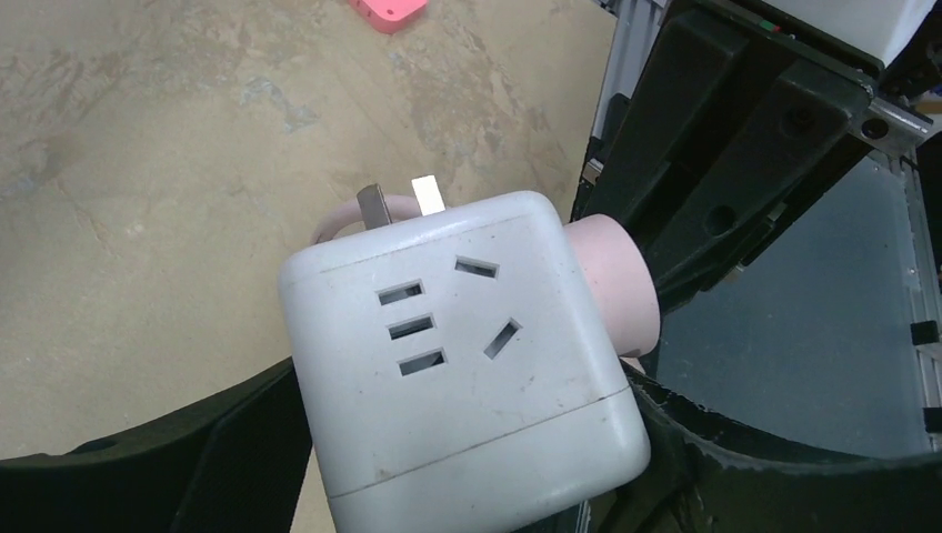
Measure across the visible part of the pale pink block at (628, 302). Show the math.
Physical span ≈ 3.7 cm
Edge pixels: (592, 215), (649, 351)
Apparent span = √((649 - 592)² + (351 - 215)²) = 147 px
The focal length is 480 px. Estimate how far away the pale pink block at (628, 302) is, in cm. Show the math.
Depth = focal length · physical span / apparent span = 480 · 3.7 / 147 = 12.1 cm
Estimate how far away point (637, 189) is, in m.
0.154
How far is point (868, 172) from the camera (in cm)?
72.2
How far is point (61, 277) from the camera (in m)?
0.273
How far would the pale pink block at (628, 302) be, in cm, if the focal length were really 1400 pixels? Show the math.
Depth = focal length · physical span / apparent span = 1400 · 3.7 / 147 = 35.2 cm
